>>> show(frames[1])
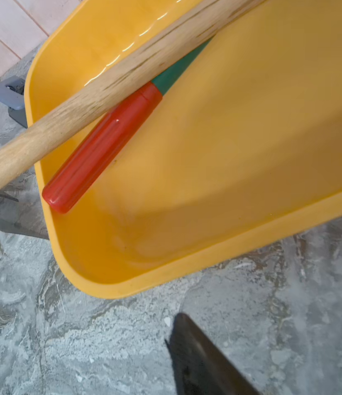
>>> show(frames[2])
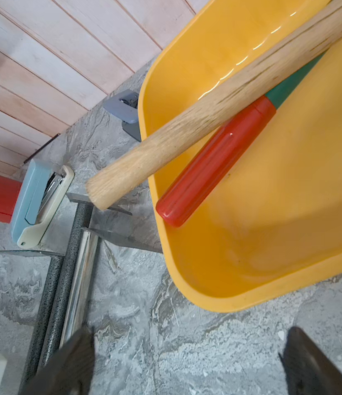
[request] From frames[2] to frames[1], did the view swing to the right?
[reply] Yes
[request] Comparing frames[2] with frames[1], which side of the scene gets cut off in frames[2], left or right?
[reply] Right
